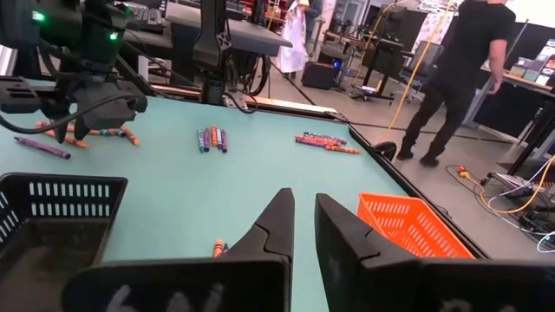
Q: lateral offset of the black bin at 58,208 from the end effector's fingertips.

25.4 centimetres left

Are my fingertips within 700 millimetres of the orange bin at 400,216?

Yes

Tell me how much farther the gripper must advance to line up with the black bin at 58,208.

16.9 centimetres

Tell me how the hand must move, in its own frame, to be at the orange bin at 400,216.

16.7 centimetres right / 17.6 centimetres down / 26.9 centimetres forward

